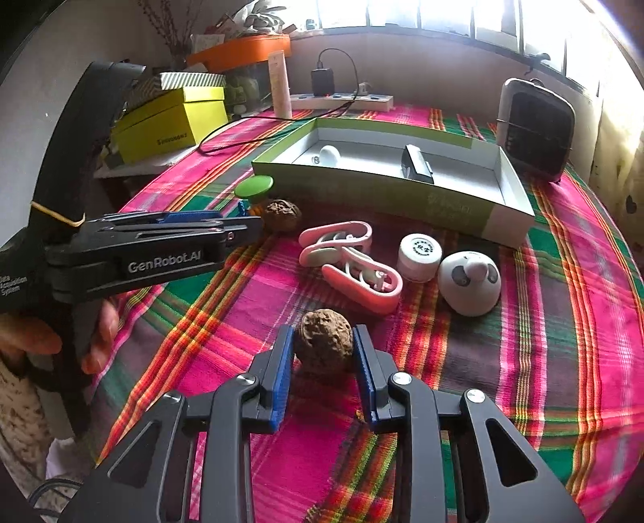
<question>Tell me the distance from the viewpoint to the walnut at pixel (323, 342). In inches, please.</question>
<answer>4.1</answer>
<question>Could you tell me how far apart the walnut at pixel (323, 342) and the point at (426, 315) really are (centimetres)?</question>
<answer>6.6</answer>
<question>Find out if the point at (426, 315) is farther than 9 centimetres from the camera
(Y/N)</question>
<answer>Y</answer>
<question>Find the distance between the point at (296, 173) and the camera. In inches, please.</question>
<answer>7.6</answer>
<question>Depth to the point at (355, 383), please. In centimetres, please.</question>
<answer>11.2</answer>
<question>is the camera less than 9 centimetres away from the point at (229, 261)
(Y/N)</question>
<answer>N</answer>
